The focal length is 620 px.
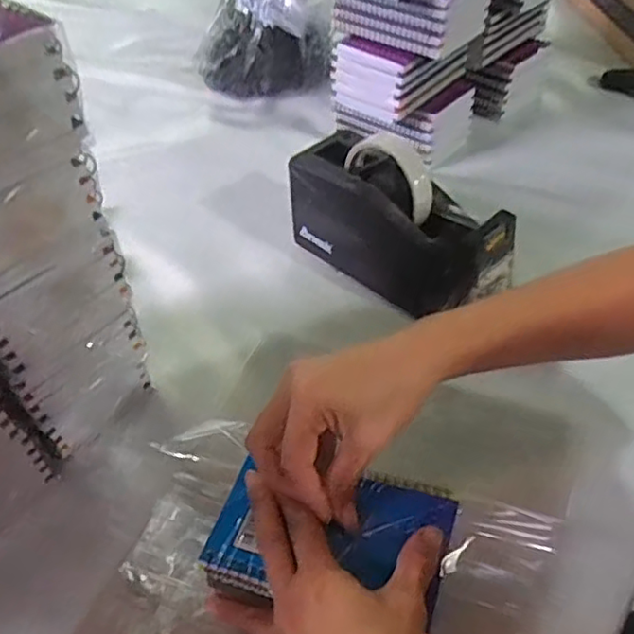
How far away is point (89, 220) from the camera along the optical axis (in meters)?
0.352

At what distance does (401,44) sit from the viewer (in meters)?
0.638

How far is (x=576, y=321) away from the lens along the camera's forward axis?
349mm

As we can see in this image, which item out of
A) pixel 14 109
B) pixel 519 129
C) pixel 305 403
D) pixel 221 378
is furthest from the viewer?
pixel 519 129

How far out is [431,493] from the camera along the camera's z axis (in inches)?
14.25

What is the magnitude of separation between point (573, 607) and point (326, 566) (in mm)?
168

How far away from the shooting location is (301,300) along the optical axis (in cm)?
55.8

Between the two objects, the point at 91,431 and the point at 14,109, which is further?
the point at 91,431

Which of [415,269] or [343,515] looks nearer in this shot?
[343,515]

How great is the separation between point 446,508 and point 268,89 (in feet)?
2.015

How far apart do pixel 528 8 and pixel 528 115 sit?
0.358 ft

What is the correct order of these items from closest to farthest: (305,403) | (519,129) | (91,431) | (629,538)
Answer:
(305,403) < (629,538) < (91,431) < (519,129)

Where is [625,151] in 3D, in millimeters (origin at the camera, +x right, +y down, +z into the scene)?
(328, -167, 690)

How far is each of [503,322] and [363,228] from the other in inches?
8.23

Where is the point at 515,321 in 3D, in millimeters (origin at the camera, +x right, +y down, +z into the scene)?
(111, 6, 350)

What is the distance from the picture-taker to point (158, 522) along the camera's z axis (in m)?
0.413

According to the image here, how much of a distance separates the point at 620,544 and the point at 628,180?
40.8 centimetres

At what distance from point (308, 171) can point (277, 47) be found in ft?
0.993

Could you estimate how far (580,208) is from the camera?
0.631 m

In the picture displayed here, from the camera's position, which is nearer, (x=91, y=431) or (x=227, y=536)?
(x=227, y=536)

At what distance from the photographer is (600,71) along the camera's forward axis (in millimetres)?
819

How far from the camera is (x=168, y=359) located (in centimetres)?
51.8

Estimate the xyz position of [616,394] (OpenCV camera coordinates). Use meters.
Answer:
(0.226, 0.062, 0.463)
